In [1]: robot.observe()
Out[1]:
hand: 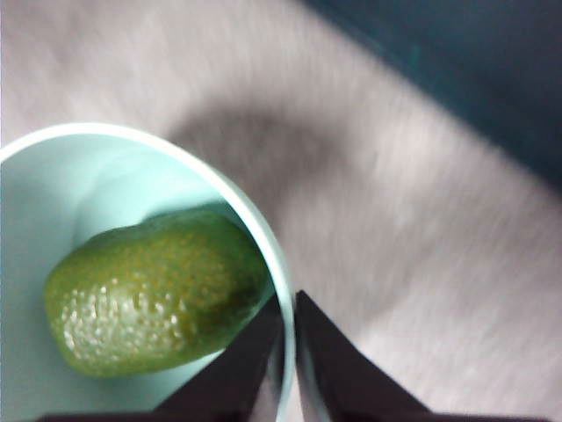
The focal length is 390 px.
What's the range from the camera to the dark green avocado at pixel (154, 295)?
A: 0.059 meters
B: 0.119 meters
B

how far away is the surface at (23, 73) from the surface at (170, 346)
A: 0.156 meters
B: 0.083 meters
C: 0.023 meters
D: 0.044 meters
A

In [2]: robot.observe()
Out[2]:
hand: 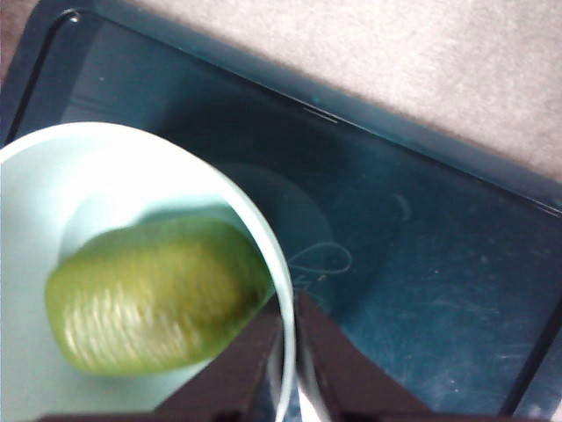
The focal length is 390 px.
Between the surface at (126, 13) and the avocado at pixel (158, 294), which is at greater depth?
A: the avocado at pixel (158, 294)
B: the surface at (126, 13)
B

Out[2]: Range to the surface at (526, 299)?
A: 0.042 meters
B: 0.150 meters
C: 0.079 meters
B

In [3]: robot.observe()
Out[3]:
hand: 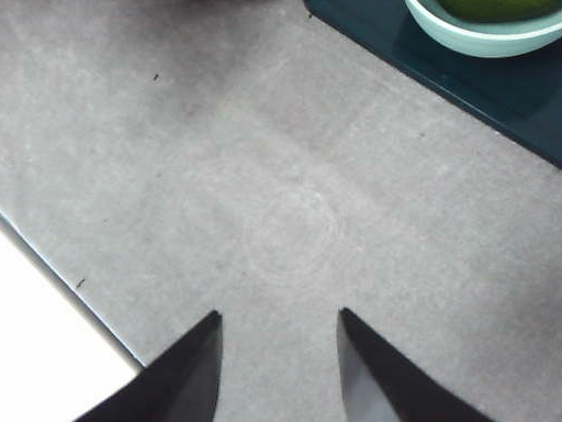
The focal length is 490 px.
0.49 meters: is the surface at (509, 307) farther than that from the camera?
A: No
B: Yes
A

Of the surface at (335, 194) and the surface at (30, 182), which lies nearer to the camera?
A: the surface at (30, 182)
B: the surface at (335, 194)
B

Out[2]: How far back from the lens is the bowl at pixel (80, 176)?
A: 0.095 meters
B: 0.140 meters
B

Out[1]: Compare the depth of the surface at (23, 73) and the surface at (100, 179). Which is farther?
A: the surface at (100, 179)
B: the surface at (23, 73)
B

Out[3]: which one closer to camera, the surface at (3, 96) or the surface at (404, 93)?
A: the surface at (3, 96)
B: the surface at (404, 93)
B

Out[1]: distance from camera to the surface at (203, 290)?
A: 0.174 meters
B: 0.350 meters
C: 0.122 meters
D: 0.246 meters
C

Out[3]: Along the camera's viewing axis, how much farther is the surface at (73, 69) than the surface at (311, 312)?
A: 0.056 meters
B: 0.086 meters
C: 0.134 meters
B

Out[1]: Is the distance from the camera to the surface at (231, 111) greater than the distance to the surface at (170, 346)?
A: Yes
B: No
A

